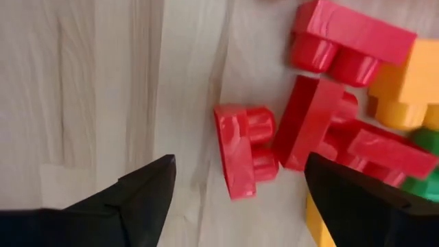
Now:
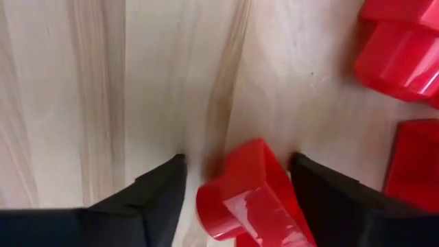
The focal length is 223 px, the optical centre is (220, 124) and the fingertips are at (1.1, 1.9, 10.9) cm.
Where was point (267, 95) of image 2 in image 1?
[242, 76]
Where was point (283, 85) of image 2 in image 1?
[251, 69]
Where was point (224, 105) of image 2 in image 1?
[217, 82]
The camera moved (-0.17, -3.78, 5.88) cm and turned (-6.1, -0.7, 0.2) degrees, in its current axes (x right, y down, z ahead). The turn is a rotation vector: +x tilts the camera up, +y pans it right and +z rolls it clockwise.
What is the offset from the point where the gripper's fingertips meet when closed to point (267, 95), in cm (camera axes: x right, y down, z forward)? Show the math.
Match in image 1: (242, 76)
Lens distortion: small
Without the rotation = (242, 76) rotated by (6.1, 0.7, -0.2) degrees = (245, 50)
Shift in y = 50 - 95 = -45 px
Pixels from centre = 50 - 124 = -74 px
Depth = (focal length * move down - pixels from centre * move ahead) / shift = (223 * (-3.78) - (-74) * 5.88) / (-45) = (-842.94 - (-435.12)) / (-45) = -407.82 / (-45) = 9.1 cm
Right of the camera = (x - centre x) * depth / focal length = (267 - 220) * 9.1 / 223 = 1.9 cm
Down from the camera = (y - centre y) * depth / focal length = (95 - 124) * 9.1 / 223 = -1.2 cm
From the fingertips = (right, down, depth) - fingertips = (1.9, -1.2, 9.1) - (1.1, 1.9, 10.9) = (0.8, -3.1, -1.8) cm
Between the fingers? no
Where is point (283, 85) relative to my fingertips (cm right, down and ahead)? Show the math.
Match in image 1: (251, 69)
Lens distortion: small
Without the rotation = (251, 69) rotated by (6.1, 0.7, -0.2) degrees = (255, 43)
Shift in y = 43 - 85 = -42 px
Pixels from centre = 43 - 124 = -81 px
Depth = (focal length * move down - pixels from centre * move ahead) / shift = (223 * (-3.78) - (-81) * 5.88) / (-42) = (-842.94 - (-476.28)) / (-42) = -366.66 / (-42) = 8.7 cm
Right of the camera = (x - centre x) * depth / focal length = (283 - 220) * 8.7 / 223 = 2.5 cm
Down from the camera = (y - centre y) * depth / focal length = (85 - 124) * 8.7 / 223 = -1.5 cm
From the fingertips = (right, down, depth) - fingertips = (2.5, -1.5, 8.7) - (1.1, 1.9, 10.9) = (1.4, -3.4, -2.2) cm
Between the fingers? no
